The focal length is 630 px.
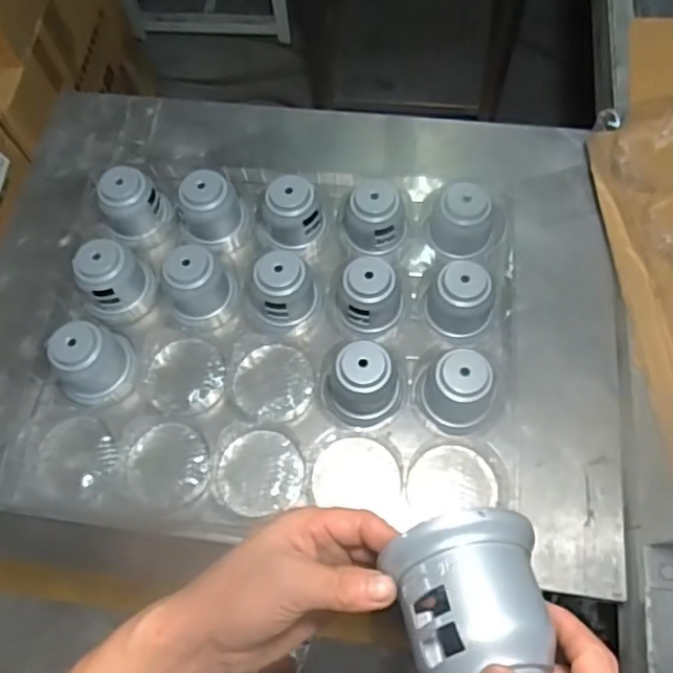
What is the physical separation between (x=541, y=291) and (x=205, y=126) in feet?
1.776

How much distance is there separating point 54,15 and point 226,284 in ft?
3.202

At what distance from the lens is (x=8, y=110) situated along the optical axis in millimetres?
1247

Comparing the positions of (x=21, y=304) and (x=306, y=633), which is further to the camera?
(x=21, y=304)

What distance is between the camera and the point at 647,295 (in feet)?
2.439

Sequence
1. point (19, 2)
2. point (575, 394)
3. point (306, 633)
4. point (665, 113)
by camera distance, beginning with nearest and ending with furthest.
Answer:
point (306, 633), point (575, 394), point (665, 113), point (19, 2)

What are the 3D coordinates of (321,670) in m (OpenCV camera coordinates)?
(-0.031, 0.711, 1.363)

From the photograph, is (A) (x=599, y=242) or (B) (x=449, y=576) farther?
(A) (x=599, y=242)

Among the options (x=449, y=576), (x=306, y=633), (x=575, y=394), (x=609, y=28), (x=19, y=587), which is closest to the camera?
(x=449, y=576)

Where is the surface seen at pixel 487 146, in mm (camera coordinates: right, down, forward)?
(216, -273, 905)

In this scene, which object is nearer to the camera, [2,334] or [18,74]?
[2,334]

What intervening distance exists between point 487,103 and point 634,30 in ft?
2.803

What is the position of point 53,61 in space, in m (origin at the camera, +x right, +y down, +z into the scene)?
(-0.617, -0.601, 1.372)

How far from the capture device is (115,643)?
0.351 meters

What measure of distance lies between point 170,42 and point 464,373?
195.8 centimetres

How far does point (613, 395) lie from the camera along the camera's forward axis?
72.7 cm

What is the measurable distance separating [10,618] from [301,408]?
1301 mm

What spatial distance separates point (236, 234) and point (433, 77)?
131.2 centimetres

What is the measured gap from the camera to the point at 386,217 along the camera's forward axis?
2.523 feet

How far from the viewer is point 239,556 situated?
361 mm

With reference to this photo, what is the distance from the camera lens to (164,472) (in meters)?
0.731

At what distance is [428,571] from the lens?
34.4 cm

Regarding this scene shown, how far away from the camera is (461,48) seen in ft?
6.130
